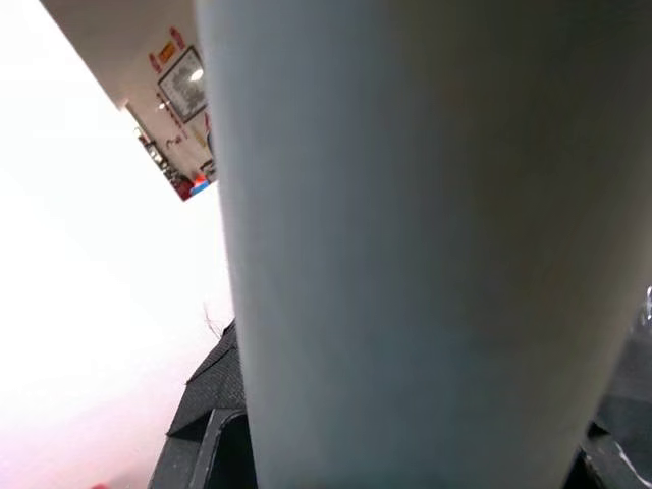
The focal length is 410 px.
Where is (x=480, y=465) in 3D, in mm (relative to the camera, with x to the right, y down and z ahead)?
(21, 31, 57)

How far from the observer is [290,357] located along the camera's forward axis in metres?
0.055

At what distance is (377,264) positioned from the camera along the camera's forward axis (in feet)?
0.152

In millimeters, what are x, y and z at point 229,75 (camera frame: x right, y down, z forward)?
(-11, -18, 46)

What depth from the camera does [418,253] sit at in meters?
0.045

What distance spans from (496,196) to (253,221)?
0.093ft

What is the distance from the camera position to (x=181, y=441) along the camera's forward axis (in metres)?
0.065

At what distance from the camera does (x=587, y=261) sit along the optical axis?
1.81 inches

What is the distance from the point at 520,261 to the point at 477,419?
0.023 m

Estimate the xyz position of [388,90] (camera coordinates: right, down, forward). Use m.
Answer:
(0.006, -0.015, 0.041)

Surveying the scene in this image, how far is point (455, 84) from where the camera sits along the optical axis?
41mm

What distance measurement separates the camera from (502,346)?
0.159 ft

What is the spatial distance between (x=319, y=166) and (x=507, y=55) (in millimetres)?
21

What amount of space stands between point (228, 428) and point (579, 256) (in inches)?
2.15

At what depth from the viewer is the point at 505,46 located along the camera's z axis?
0.039 metres

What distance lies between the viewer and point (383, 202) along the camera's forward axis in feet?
0.144

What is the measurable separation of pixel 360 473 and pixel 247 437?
19 millimetres
